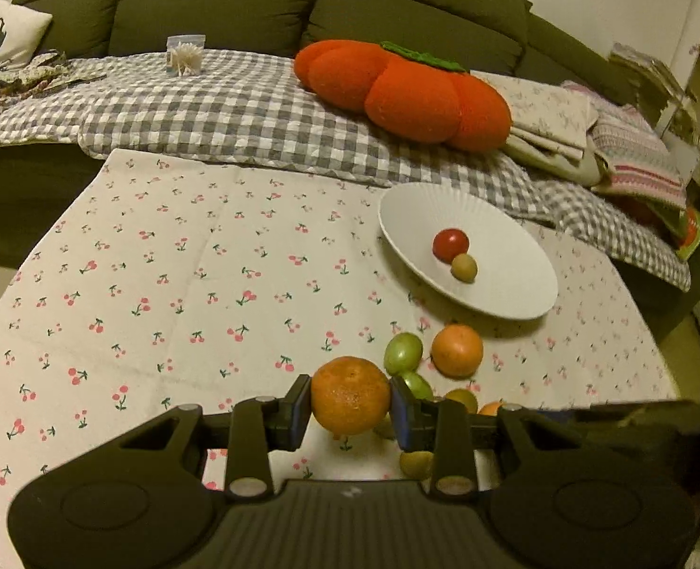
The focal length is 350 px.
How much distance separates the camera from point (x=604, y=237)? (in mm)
523 mm

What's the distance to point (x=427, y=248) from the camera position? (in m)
0.367 m

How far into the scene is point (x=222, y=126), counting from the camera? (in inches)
15.5 in

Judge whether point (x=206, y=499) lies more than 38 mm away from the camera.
yes

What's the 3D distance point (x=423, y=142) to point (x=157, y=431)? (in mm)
461 mm

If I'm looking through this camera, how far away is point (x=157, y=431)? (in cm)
7.8 cm

